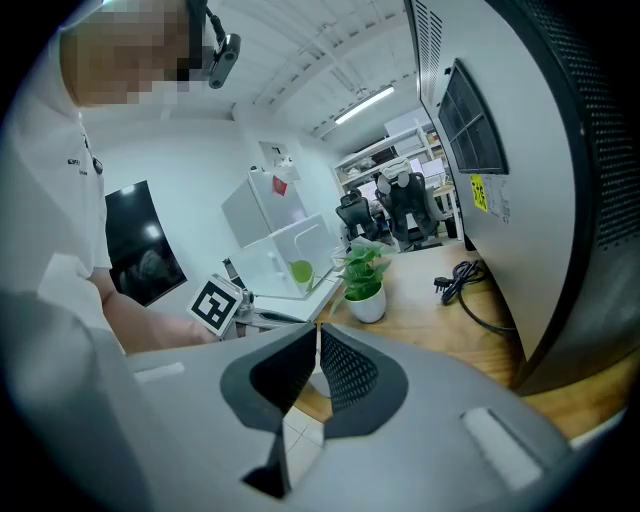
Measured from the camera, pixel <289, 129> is 7ft away.
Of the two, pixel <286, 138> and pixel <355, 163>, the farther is pixel <355, 163>.
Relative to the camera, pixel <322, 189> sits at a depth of 9ft.
